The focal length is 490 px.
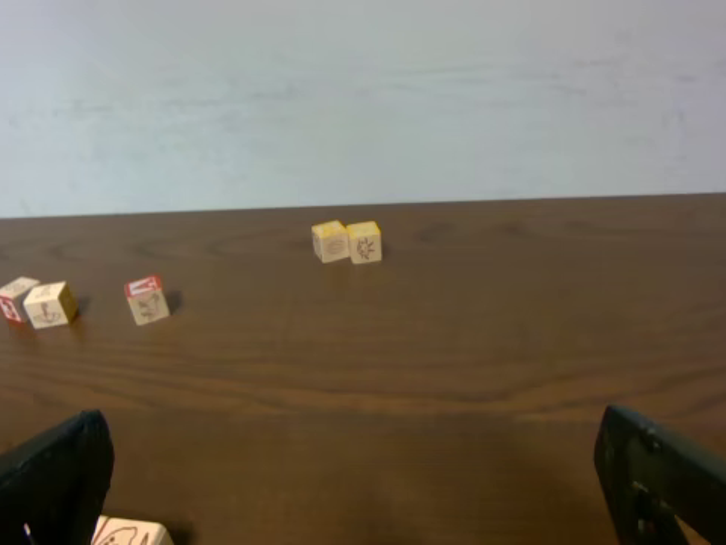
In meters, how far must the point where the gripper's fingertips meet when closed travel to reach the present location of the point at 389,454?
0.212

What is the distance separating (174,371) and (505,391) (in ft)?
0.795

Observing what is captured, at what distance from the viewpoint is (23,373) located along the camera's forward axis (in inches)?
14.98

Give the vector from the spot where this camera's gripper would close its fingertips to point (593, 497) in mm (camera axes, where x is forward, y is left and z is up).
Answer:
(166, -125, -83)

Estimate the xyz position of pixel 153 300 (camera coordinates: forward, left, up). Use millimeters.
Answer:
(419, 182, -24)

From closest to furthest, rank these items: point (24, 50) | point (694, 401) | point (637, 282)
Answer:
1. point (694, 401)
2. point (637, 282)
3. point (24, 50)

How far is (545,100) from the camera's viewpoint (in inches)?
20.99

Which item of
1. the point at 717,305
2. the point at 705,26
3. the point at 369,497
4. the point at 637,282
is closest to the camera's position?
the point at 369,497

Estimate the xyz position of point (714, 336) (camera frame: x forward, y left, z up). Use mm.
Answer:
(360, -252, -46)

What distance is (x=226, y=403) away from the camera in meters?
0.338

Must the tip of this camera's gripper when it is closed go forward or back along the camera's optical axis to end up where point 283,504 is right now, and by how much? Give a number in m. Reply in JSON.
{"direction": "forward", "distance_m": 0.174}

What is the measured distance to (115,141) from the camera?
60.0cm

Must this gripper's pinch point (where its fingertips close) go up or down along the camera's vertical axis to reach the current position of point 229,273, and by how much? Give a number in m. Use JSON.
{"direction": "up", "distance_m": 0.034}

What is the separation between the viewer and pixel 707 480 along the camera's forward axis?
6.9 centimetres

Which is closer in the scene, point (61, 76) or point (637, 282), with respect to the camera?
point (637, 282)

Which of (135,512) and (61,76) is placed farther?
(61,76)

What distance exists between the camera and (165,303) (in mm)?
426

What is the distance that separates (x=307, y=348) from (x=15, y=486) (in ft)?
1.035

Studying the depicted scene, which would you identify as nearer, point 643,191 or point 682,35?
point 682,35

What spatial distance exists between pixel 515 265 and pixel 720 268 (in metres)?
0.171

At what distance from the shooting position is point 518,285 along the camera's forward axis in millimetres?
435

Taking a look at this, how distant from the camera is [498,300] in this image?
41.7 centimetres

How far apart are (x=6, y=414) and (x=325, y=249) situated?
0.292 metres

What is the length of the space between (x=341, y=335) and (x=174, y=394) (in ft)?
0.433

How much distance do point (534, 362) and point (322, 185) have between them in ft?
1.142

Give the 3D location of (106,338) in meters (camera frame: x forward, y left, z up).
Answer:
(0.413, 0.221, -0.057)

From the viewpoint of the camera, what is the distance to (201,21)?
0.522 meters
